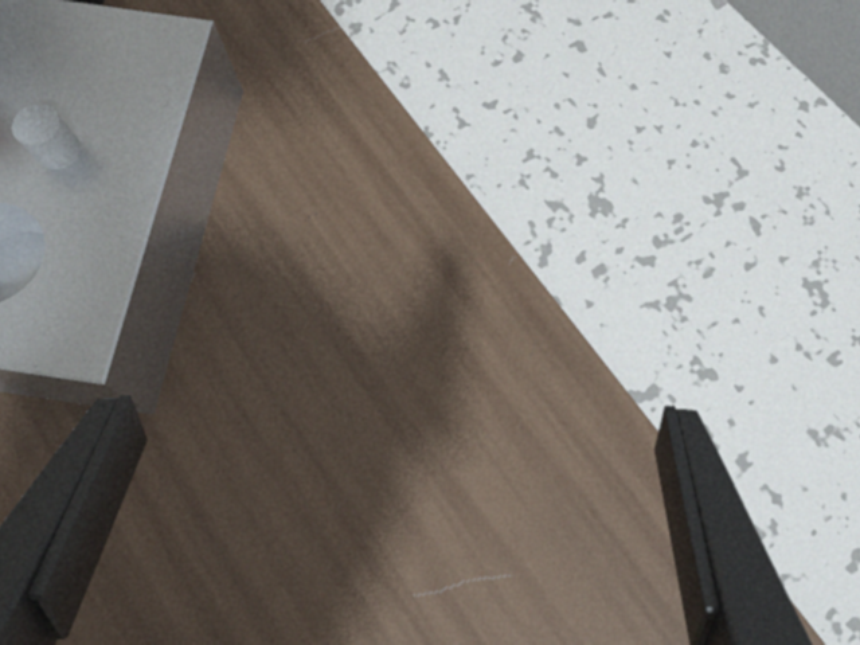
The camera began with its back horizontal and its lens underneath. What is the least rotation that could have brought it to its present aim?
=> 19°
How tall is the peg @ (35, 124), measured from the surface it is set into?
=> 1.0 centimeters
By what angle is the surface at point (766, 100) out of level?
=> 0°
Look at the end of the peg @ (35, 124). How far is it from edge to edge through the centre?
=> 0.9 centimeters
